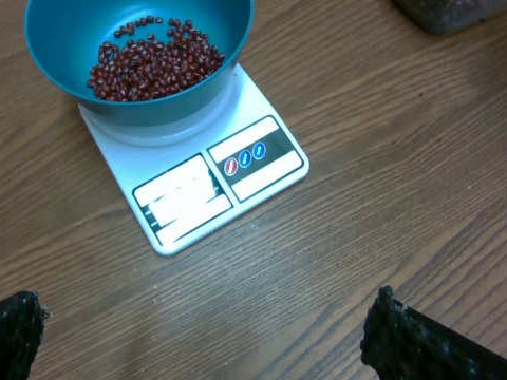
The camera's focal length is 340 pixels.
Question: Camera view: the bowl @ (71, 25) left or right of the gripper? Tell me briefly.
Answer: My answer: left.

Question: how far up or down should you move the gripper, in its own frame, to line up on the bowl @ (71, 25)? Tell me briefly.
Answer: The gripper should go 71 mm up.

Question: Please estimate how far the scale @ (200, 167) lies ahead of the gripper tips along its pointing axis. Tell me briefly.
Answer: 202 mm forward.

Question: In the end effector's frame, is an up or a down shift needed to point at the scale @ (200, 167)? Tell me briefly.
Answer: Move the gripper down.

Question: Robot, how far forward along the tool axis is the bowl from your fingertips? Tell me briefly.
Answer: About 249 mm, forward only.

